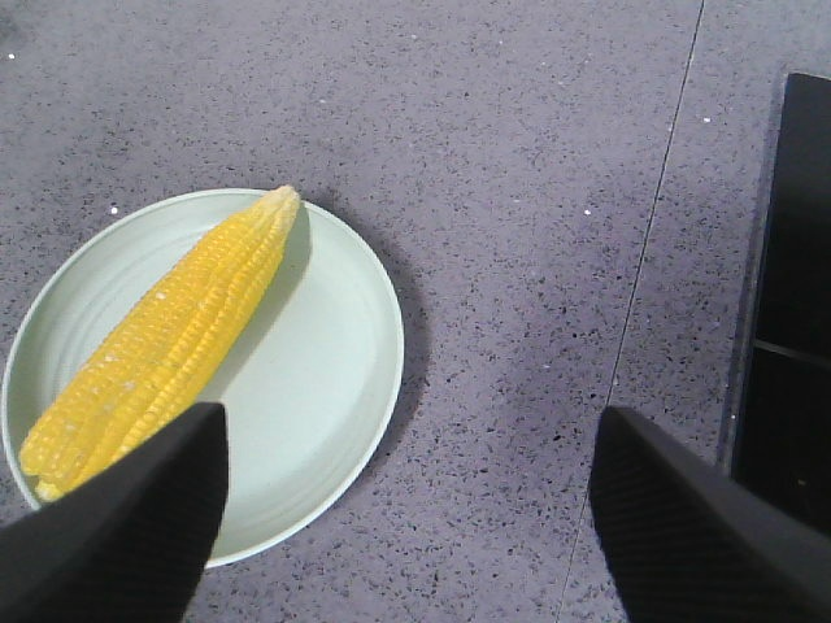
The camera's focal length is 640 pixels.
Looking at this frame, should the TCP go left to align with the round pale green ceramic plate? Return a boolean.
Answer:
True
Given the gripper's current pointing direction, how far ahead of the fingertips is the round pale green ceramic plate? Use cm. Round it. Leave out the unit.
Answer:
19
